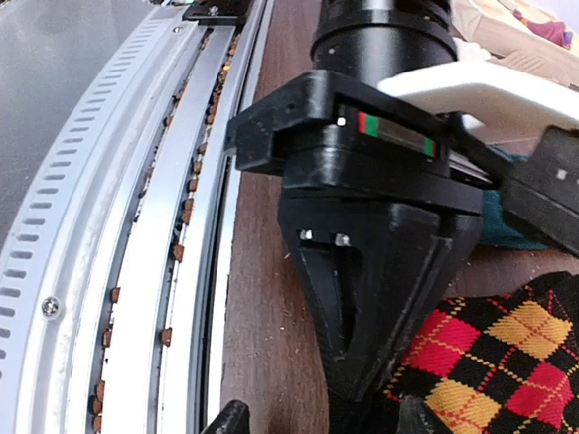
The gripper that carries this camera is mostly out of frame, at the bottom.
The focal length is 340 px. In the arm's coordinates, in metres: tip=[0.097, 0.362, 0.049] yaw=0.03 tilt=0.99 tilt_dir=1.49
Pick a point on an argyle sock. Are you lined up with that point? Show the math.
Argyle sock: pixel (515, 369)
Going straight down, the gripper lands at: (310, 421)
Offset right in the image ≈ 0.097 m
Offset up in the image ≈ 0.014 m
Image right, in the arm's axes = (cos(yaw), sin(yaw)) = (cos(0.03), sin(0.03)) = (1.000, 0.030)
Image up, in the arm's axes = (-sin(yaw), cos(yaw)) = (-0.030, 1.000)
Move = offset right · image right + offset up · image up = 0.097 · (1.000, 0.030) + 0.014 · (-0.030, 1.000) = (0.097, 0.017) m
Goal = tip + move = (0.097, 0.362) + (0.097, 0.017) = (0.194, 0.379) m
Length of the move = √(0.097² + 0.017²) = 0.098 m
Lined up (within 0.02 m)? 0.098 ≥ 0.02, so no
